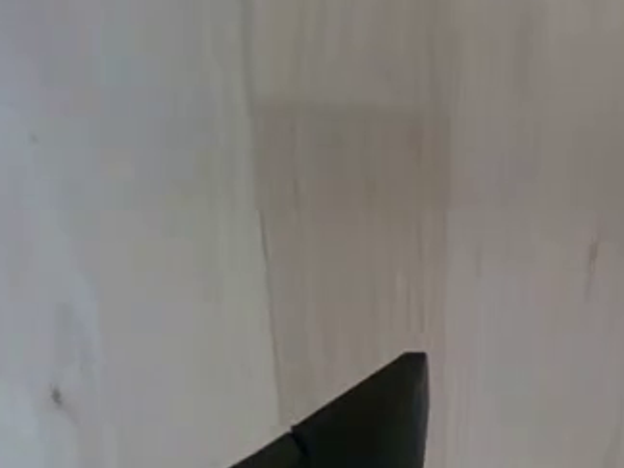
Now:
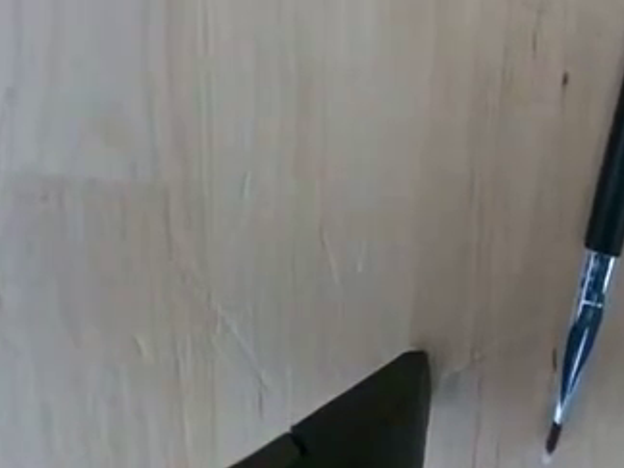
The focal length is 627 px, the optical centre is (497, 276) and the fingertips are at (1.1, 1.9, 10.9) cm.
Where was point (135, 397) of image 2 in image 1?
[389, 261]
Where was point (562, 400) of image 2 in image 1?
out of view
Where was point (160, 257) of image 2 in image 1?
[413, 160]
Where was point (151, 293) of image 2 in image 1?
[404, 186]
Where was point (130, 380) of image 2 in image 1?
[386, 248]
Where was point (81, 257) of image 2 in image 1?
[358, 159]
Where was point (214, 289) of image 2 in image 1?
[450, 184]
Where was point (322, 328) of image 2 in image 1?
[529, 213]
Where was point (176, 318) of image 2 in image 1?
[420, 206]
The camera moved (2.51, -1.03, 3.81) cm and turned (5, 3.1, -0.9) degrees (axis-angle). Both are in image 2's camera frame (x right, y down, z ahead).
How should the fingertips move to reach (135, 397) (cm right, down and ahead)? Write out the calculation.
In image 1: (389, 261)
Lens distortion: small
Corrected for the turn = (389, 261) rotated by (-5, -3.1, 0.9) degrees = (353, 314)
Parallax in x = 353 − 135 = 218 px
Pixels from centre = 353 − 497 = -144 px
Depth = (focal length × move right − pixels from centre × move ahead) / parallax = (627 × 2.51 − (-144) × 3.81) / 218 = (1573.77 − (-548.64)) / 218 = 2122.41 / 218 = 9.7 cm
Right of the camera = (x − centre x) × depth / focal length = (135 − 497) × 9.7 / 627 = -5.6 cm
Down from the camera = (y − centre y) × depth / focal length = (397 − 276) × 9.7 / 627 = 1.9 cm
Offset = (right, down, depth) − fingertips = (-5.6, 1.9, 9.7) − (1.1, 1.9, 10.9) = (-6.7, 0.0, -1.2) cm
Is that point where the fingertips would close? no
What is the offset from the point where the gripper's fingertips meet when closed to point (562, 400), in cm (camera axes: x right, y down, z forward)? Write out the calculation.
In image 1: out of view, so can't triangulate
Estimated depth ≈ 9.5 cm
Right of the camera = (x − centre x) × depth / focal length = (562 − 497) × 9.5 / 627 = 1.0 cm
Down from the camera = (y − centre y) × depth / focal length = (400 − 276) × 9.5 / 627 = 1.9 cm
Offset = (right, down, depth) − fingertips = (1.0, 1.9, 9.5) − (1.1, 1.9, 10.9) = (-0.1, 0.0, -1.4) cm
Is that point where the fingertips would close? yes
